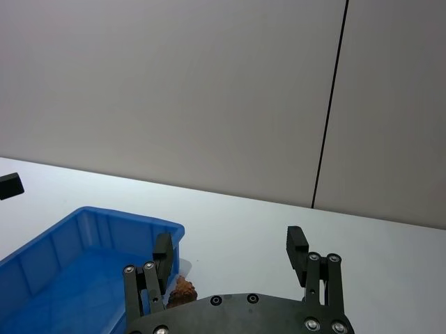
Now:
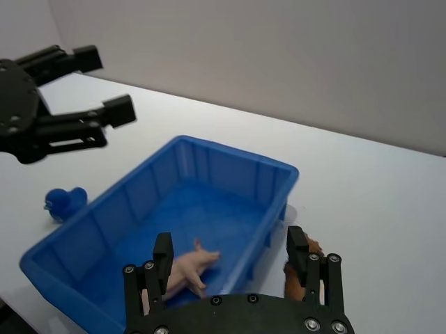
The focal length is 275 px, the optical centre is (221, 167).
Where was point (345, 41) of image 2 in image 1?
[223, 124]
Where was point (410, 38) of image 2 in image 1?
[265, 123]
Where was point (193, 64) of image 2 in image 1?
[104, 144]
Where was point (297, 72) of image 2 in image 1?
[191, 148]
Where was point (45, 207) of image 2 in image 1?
out of view
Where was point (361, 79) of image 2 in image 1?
[239, 152]
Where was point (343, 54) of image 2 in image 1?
[224, 134]
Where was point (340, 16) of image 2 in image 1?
[216, 107]
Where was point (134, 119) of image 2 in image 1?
[23, 191]
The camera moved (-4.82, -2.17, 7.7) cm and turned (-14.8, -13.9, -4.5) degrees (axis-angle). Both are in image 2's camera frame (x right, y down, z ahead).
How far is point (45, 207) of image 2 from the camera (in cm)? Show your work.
Same point in image 1: out of view, so can't triangulate
Depth ~ 33.9 cm
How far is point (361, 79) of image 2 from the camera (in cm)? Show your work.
Same point in image 1: (239, 152)
Lens distortion: small
Corrected for the turn = (239, 152) rotated by (14.8, 13.9, 4.5) degrees = (316, 80)
Shift in x = 316 - 361 = -45 px
Pixels from centre = 316 - 221 = 95 px
Depth = (focal length * move right - pixels from centre * move ahead) / shift = (275 * (-4.82) - 95 * 7.7) / (-45) = (-1325.5 - 731.5) / (-45) = -2057 / (-45) = 45.7 cm
